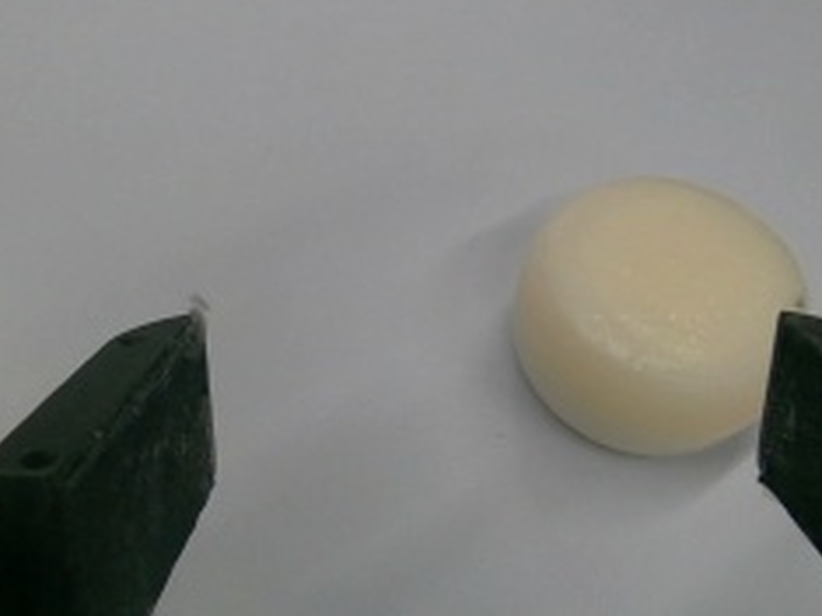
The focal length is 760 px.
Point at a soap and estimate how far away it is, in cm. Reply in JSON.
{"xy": [655, 313], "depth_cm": 16.4}
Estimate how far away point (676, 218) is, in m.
0.179
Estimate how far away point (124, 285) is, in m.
0.203
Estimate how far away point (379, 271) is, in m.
0.210
